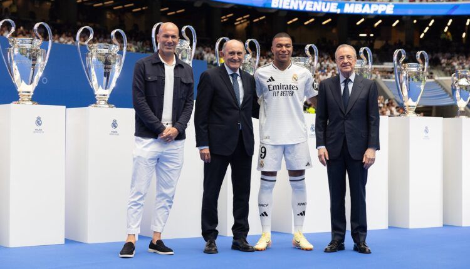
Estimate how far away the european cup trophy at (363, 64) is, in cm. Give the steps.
Edge pixels: (366, 46), (363, 77)
Physical size: about 33.7 cm
Size in pixels = sqrt((366 - 363)^2 + (77 - 46)^2) = 31 px
Focal length: about 610 px
Distance from the camera = focal length * physical size / size in pixels = 610 * 33.7 / 31 = 663.1 cm
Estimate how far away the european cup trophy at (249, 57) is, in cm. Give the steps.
Edge pixels: (253, 38), (249, 73)
Physical size: about 36.4 cm
Size in pixels = sqrt((253 - 249)^2 + (73 - 38)^2) = 35 px
Distance from the camera = focal length * physical size / size in pixels = 610 * 36.4 / 35 = 634.4 cm
